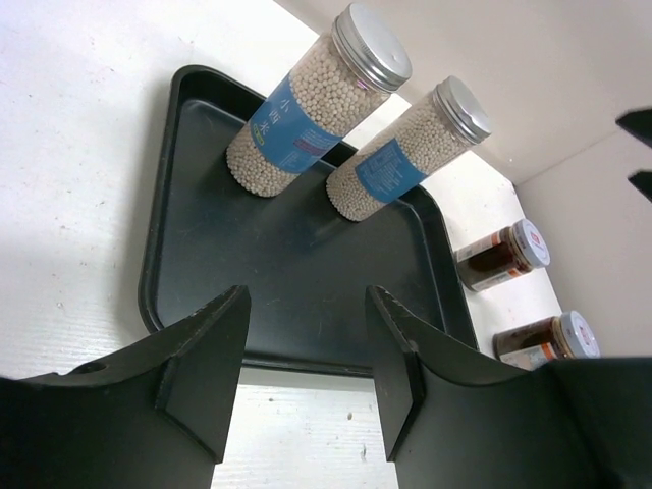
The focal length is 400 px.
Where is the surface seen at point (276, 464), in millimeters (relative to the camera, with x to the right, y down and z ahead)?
(-26, 132, 243)

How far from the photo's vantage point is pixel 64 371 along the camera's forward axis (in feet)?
0.633

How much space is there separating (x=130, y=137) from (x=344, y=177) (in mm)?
188

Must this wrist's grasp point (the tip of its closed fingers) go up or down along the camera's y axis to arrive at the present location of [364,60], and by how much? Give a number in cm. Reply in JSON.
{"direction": "up", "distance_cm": 12.7}

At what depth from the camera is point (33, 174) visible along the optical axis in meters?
0.223

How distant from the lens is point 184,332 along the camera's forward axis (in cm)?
9.7

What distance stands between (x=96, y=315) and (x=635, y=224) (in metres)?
0.864

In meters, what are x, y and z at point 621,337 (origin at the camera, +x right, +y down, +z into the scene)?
(0.532, 0.154, 0.689)

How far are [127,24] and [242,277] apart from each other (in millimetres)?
228

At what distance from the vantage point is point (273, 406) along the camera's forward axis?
25.9 cm

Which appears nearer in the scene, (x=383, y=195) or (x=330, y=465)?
(x=330, y=465)

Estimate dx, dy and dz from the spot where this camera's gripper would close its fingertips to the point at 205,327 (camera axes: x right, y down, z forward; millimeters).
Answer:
(-24, 3, -49)

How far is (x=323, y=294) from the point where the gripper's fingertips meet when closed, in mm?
184

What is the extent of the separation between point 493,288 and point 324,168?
317 millimetres

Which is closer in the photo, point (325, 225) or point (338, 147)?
point (325, 225)

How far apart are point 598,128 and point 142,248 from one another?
2.837ft

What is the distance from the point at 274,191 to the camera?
0.328 m

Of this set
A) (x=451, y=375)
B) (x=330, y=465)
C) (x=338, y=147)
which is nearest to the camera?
(x=451, y=375)

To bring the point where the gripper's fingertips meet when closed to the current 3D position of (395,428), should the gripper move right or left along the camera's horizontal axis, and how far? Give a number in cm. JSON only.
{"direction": "right", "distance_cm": 2.4}

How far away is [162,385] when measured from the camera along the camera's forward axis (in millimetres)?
72

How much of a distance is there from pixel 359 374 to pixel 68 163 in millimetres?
237

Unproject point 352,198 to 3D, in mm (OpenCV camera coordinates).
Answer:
(33, -49, 378)

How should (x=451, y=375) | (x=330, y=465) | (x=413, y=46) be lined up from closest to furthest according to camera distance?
(x=451, y=375) → (x=330, y=465) → (x=413, y=46)

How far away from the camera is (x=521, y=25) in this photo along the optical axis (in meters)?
0.569

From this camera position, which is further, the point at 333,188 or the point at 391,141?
the point at 333,188

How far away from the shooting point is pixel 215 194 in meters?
0.302

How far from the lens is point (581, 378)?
0.111 ft
